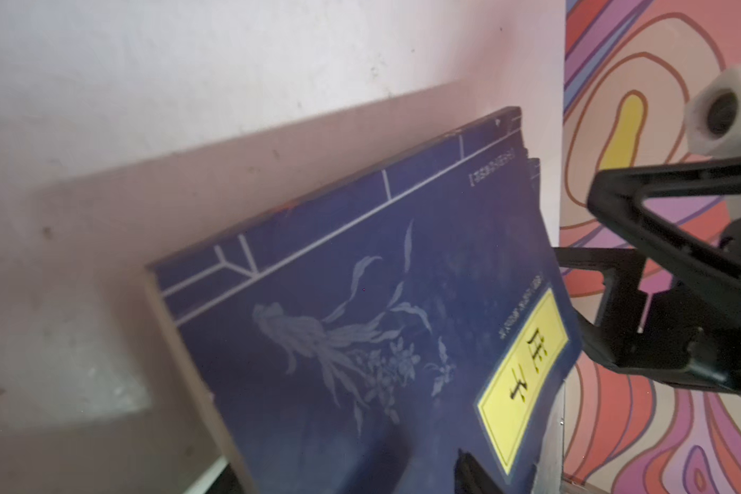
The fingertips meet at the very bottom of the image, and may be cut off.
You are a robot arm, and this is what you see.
the yellow label at pixel 508,398 left/right of gripper:
right
